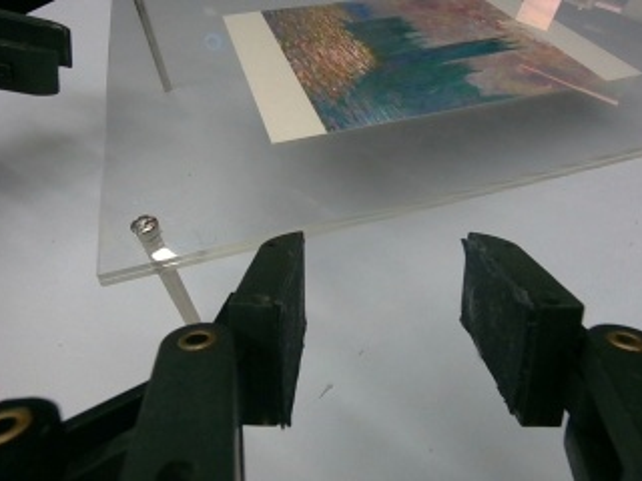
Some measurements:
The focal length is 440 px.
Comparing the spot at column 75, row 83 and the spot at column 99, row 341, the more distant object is the spot at column 75, row 83.
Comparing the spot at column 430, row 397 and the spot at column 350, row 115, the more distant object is the spot at column 350, row 115.
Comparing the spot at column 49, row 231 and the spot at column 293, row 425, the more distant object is the spot at column 49, row 231.
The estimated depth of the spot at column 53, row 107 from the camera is 35.1 cm.
